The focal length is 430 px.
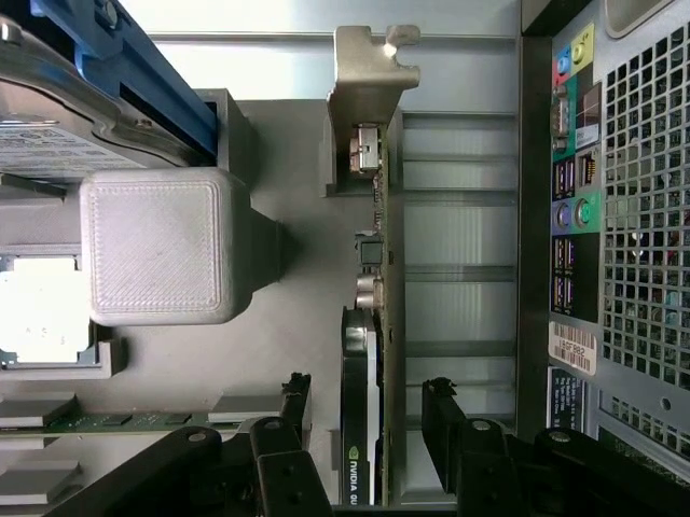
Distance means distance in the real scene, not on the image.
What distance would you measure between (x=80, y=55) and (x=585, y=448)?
0.441ft

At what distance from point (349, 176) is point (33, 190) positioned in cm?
14.5

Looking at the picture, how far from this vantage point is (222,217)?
0.07 metres

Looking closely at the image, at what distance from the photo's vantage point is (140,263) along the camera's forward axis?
0.244ft

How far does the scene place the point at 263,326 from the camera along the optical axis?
0.712 feet

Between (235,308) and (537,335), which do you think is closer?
(235,308)

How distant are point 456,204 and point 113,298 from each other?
0.596 ft

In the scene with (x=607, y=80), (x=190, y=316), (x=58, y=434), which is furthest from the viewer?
(x=58, y=434)

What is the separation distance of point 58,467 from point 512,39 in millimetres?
322

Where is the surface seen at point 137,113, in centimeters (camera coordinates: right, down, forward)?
(-5.7, -4.1, 11.6)

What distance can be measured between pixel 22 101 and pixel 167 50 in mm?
146

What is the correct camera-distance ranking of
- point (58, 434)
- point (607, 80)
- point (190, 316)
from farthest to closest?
point (58, 434) → point (607, 80) → point (190, 316)

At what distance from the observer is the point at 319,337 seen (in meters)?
0.22

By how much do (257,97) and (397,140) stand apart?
7.6 centimetres

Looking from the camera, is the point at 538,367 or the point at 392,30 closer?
the point at 392,30

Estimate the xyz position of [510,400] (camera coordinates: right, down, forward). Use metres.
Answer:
(0.089, 0.073, 0.225)

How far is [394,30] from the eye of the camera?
3.61 inches

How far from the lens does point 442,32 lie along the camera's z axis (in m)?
0.22

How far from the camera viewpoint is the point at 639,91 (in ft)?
0.48

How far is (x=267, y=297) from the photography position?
21.7 centimetres

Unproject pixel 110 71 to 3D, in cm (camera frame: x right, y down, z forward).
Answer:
(-5.2, -4.2, 9.3)

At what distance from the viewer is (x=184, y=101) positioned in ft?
0.46

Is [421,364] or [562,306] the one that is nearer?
[562,306]
